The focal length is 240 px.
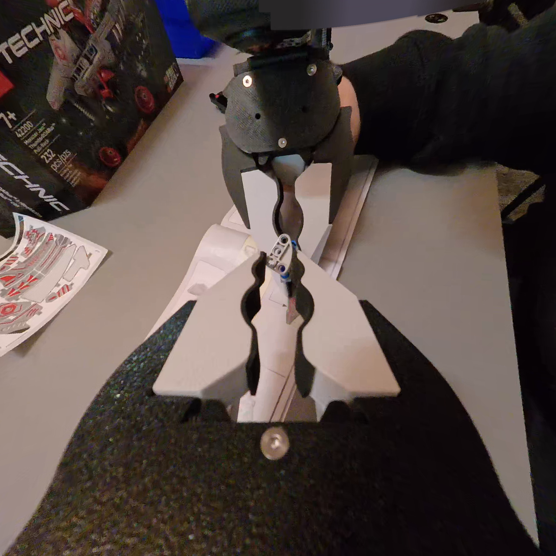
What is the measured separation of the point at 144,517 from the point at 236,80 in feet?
0.663

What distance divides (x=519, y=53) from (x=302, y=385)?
1.012 feet

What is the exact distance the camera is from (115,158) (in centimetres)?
29.0

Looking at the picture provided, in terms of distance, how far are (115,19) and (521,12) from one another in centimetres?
112.3

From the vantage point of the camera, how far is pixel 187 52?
395 millimetres

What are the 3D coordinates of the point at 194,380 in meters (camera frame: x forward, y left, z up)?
(0.066, 0.023, -0.029)

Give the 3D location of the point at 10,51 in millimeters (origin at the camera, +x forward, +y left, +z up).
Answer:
(186, 209, 177)

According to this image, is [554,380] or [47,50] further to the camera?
[47,50]

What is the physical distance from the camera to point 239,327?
83 mm

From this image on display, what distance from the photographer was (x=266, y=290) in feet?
0.691

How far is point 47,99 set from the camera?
0.215 m

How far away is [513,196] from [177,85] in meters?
1.431

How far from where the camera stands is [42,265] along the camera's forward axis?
24.0cm

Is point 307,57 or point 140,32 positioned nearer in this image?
point 307,57

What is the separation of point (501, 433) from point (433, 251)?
140 mm

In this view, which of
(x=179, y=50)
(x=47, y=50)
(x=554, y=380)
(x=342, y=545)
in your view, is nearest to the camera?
(x=342, y=545)

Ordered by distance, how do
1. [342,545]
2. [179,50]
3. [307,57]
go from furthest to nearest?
[179,50], [307,57], [342,545]

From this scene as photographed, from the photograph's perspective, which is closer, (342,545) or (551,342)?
(342,545)

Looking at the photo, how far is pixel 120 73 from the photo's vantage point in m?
0.274

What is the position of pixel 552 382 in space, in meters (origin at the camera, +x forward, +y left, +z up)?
(0.165, -0.190, -0.073)

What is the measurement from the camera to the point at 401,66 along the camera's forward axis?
0.193 m

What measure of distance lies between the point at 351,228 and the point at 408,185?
83 millimetres

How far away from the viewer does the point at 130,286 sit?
0.223m
